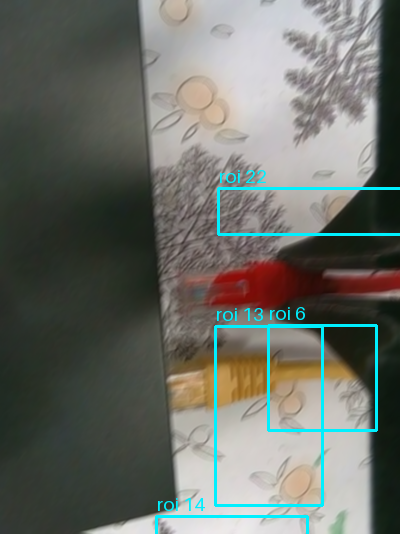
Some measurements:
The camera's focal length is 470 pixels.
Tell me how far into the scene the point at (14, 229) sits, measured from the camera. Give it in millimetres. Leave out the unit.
106

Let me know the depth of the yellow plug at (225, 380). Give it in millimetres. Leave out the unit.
130

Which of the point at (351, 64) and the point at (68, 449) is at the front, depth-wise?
point at (68, 449)

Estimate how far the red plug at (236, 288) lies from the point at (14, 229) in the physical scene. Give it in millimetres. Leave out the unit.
57

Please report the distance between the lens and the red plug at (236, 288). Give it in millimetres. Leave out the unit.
127

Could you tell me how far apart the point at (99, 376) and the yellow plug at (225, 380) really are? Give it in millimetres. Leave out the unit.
36

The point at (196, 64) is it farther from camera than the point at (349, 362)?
yep

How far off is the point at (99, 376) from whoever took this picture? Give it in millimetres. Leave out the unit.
114

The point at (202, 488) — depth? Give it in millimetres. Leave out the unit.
151

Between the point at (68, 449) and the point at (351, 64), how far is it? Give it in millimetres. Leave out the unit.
141

